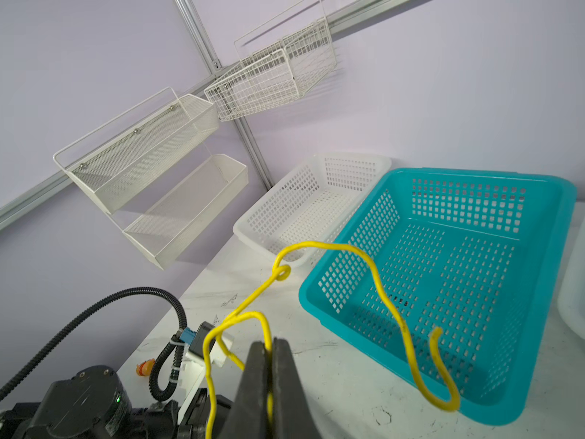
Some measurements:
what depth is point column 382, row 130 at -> 0.596 m.
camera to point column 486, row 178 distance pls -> About 0.445 m from the camera.
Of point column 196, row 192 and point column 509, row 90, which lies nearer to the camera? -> point column 509, row 90
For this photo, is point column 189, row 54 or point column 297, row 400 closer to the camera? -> Point column 297, row 400, by the look of it.
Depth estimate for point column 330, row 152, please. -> I'd estimate 0.707 m.
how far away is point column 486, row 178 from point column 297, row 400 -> That's roughly 0.506 m.
